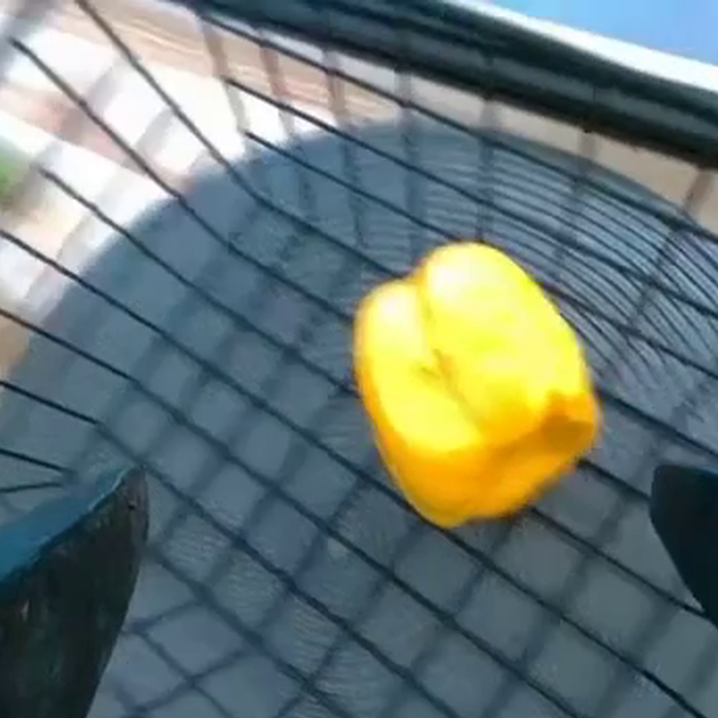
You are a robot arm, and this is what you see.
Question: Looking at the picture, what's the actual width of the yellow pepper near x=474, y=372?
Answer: 6.8 cm

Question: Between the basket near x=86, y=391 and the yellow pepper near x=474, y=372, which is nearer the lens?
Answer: the yellow pepper

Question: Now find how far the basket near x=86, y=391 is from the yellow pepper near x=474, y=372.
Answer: 19.8 cm

